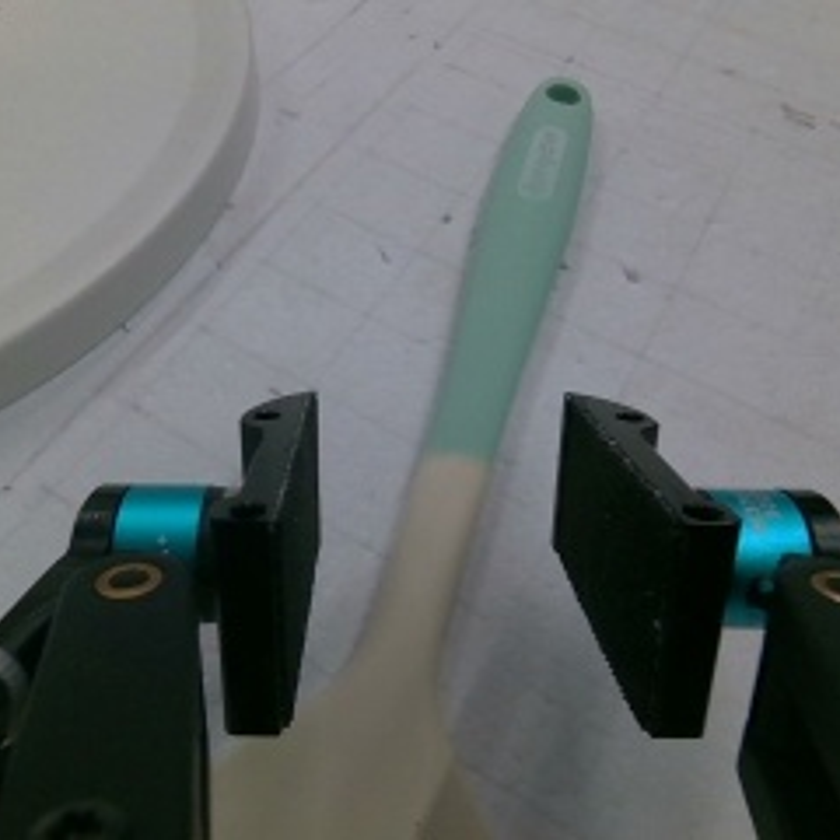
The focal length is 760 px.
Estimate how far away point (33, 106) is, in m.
0.154
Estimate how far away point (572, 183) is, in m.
0.162
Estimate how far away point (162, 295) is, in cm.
14.4
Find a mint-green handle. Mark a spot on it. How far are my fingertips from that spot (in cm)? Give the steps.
Where the fingertips would meet: pixel (432, 470), depth: about 11.4 cm
Mint-green handle: pixel (530, 204), depth: about 15.7 cm
Forward = object depth - fingertip depth = 15.7 - 11.4 = 4.3 cm
Right of the fingertips: about 2.4 cm
Down from the fingertips: about -5.2 cm
Straight-line distance = sqrt(forward^2 + right^2 + down^2) = sqrt(4.3^2 + 2.4^2 + (-5.2)^2) = 7.2 cm
